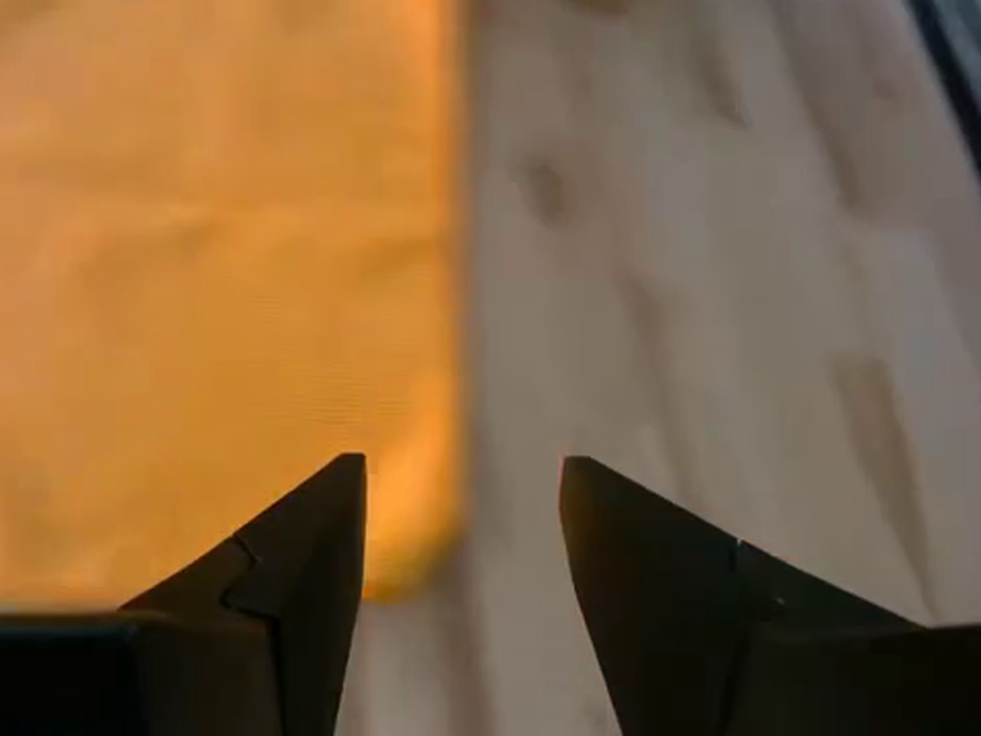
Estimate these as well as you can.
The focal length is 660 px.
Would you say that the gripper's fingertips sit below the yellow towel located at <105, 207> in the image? yes
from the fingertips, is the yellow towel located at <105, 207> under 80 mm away no
